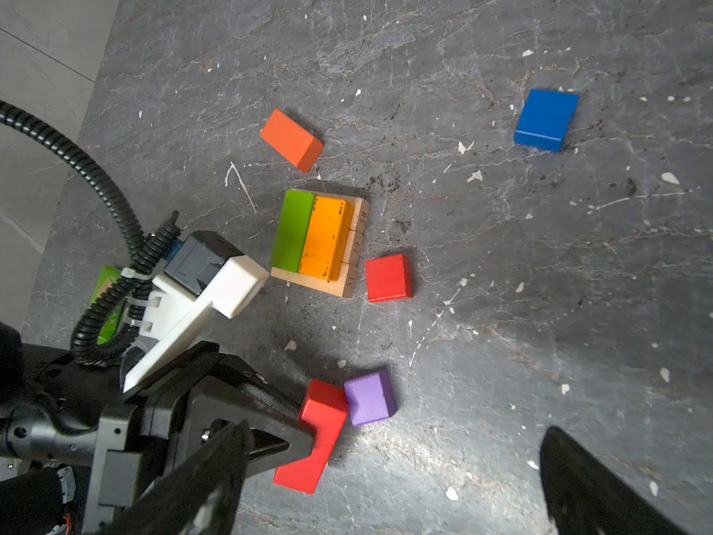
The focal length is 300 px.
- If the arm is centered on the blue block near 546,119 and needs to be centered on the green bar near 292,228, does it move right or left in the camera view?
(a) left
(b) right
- (a)
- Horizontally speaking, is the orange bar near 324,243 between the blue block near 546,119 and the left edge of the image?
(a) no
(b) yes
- (b)
